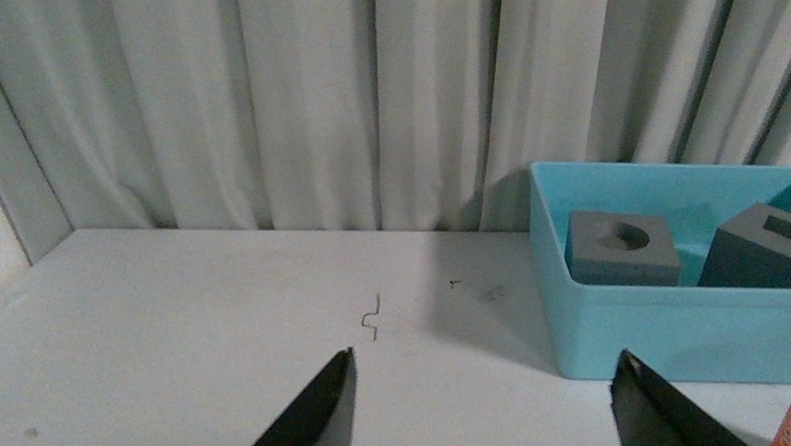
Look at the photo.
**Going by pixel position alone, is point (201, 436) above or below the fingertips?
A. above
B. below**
B.

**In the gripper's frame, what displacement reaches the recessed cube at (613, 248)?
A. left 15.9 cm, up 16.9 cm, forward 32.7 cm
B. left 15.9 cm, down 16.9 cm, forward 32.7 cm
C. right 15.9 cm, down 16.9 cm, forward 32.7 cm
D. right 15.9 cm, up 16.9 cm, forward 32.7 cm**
C.

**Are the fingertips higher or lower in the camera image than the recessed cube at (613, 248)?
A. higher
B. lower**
B.

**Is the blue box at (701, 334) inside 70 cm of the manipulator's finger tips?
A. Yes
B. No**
A.

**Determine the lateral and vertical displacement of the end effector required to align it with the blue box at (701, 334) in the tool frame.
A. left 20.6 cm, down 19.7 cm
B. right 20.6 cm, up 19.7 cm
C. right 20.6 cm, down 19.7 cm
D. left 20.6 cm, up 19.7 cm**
C.

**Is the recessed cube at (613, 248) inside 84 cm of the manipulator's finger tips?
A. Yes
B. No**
A.

